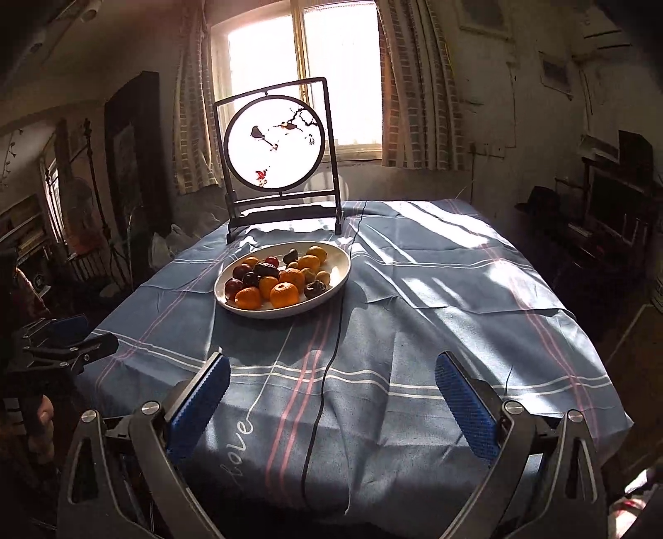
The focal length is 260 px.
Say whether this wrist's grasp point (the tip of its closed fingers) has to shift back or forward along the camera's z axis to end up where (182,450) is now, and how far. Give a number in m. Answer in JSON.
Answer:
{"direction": "back", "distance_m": 0.070}

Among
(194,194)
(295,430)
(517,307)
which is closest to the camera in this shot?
(295,430)

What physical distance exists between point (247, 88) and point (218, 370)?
172.8cm

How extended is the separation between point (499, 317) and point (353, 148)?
1257mm

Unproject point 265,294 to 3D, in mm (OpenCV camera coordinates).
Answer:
(-112, 20, 410)

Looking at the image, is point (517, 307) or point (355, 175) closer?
point (517, 307)

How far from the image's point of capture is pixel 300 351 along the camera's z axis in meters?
0.322

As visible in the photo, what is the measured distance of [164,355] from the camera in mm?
325

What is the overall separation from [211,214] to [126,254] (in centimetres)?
107.1

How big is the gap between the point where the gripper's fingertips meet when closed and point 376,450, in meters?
0.127

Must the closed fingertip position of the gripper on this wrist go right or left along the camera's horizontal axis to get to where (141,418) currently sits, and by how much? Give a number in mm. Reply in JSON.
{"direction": "left", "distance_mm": 61}

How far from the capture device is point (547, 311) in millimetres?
300

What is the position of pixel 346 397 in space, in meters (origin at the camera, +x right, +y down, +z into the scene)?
(0.013, 0.113, 0.233)

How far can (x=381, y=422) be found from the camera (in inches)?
8.34

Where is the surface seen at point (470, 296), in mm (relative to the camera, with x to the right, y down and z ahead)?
(227, 24, 380)

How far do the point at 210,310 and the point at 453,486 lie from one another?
1.461ft

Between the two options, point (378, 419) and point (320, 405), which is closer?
point (378, 419)

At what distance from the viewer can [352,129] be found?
125.0 centimetres

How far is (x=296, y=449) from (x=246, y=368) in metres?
0.140

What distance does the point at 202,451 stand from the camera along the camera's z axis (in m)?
0.185

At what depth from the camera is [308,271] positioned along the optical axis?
0.453 m

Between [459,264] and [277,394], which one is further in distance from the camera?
[459,264]

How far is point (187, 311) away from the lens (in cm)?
43.1

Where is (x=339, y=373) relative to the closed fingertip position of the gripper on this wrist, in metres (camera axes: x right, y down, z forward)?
(0.006, 0.066, 0.146)

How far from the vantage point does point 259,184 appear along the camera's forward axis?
2.325 ft

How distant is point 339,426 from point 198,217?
5.223 feet

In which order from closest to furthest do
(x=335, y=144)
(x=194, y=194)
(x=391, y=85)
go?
(x=391, y=85), (x=335, y=144), (x=194, y=194)
